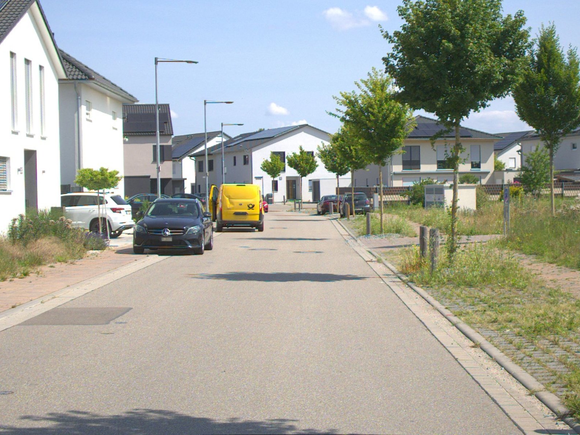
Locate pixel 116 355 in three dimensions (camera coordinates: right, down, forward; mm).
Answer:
(-1658, 1309, 11874)

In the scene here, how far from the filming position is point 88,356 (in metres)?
11.7

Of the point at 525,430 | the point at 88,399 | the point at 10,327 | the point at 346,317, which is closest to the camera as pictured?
the point at 525,430

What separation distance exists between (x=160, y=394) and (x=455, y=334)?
504 centimetres

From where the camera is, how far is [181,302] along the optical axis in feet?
57.7

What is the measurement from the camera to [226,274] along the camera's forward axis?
2367cm

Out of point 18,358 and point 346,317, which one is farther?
point 346,317

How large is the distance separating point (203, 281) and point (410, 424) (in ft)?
43.8

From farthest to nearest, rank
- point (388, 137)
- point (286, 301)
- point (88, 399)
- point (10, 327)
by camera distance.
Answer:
point (388, 137), point (286, 301), point (10, 327), point (88, 399)

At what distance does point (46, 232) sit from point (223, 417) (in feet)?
69.8

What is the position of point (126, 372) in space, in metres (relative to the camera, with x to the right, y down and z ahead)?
(-1.42, 1.33, 10.76)

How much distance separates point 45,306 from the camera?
17.0m

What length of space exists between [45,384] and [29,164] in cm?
2688

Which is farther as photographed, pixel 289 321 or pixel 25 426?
pixel 289 321

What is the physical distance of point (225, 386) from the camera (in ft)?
32.5

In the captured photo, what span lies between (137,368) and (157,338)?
2197 millimetres

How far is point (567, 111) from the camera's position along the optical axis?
3495 cm

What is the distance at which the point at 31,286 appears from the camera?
20209mm

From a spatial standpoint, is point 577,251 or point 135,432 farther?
point 577,251

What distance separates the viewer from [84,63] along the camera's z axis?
48.5m

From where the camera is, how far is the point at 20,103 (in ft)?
116

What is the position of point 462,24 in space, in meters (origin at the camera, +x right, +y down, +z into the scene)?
(2.97, -3.30, 21.39)

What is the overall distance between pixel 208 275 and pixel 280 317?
8.03 metres
